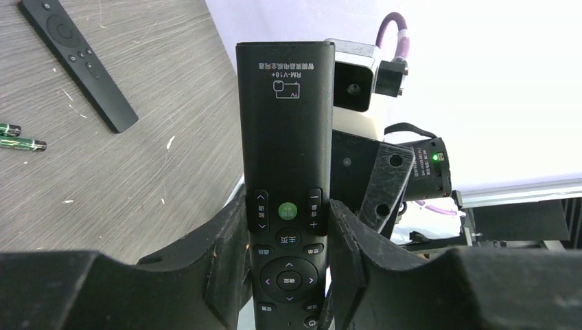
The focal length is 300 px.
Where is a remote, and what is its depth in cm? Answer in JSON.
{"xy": [45, 14], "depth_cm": 29.7}
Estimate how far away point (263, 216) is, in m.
0.14
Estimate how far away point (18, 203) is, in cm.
26.1
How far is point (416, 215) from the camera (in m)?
0.41
